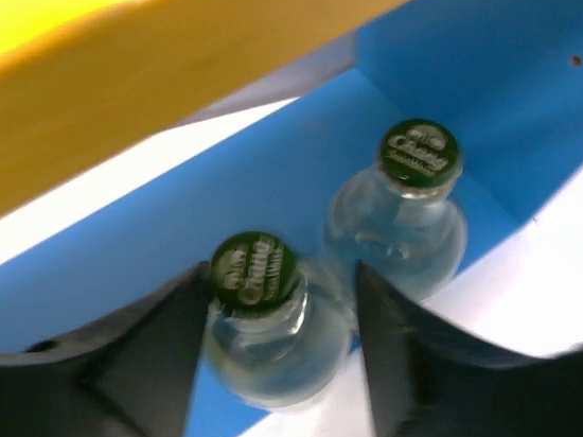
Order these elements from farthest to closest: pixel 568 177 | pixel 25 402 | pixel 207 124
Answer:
pixel 207 124 → pixel 568 177 → pixel 25 402

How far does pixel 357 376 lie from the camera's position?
26.5 centimetres

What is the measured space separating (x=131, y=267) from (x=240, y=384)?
178mm

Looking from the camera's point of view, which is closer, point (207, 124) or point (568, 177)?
point (568, 177)

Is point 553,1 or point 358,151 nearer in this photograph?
point 553,1

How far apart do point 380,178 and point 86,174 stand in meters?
0.288

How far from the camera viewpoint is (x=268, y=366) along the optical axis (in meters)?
0.148

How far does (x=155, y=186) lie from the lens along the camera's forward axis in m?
0.330

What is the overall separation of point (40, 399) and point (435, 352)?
0.059 metres

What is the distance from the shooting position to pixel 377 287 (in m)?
0.114

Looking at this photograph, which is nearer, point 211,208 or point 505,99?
point 505,99

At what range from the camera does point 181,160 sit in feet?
1.124

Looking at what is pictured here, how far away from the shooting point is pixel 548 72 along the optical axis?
22.2 cm

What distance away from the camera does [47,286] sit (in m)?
0.297

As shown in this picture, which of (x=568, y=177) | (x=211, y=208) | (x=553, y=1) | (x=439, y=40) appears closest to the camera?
(x=553, y=1)

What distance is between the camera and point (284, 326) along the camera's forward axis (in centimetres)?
13.0

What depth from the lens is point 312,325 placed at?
0.151 metres

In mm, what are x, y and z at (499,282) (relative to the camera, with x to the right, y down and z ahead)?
(146, 45, 289)

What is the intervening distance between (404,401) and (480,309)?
23.3 cm

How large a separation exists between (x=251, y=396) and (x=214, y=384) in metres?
0.117

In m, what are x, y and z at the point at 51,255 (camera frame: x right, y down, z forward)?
(-0.178, 0.027, 0.309)

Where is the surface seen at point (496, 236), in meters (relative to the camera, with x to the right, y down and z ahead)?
(0.147, 0.013, 0.295)

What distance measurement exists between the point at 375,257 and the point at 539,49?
6.08 inches
